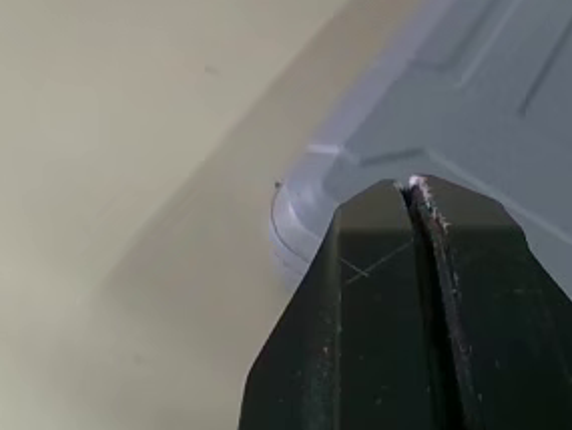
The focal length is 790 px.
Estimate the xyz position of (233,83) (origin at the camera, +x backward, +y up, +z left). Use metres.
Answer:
(-0.252, 0.042, 0.016)

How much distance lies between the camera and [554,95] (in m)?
0.225

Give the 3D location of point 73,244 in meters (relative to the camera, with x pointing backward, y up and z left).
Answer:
(-0.221, -0.008, 0.058)

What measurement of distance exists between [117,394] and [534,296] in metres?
0.156

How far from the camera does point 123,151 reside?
0.235 m

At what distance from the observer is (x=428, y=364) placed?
0.062 m

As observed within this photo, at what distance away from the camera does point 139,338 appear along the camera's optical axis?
21.3 centimetres

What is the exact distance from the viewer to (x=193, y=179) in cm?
23.5

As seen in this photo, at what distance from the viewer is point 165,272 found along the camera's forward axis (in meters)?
0.222

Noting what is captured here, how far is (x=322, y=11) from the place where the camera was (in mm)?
274

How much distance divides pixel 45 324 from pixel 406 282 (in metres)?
0.160

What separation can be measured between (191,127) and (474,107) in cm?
8.5

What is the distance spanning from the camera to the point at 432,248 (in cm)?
7.4

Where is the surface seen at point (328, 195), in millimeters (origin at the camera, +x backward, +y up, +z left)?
(-197, 5, -11)

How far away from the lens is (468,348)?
6.3cm

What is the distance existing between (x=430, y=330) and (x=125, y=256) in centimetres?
16.6

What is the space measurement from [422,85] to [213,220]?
0.071m

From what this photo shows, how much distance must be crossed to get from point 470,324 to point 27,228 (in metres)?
0.178
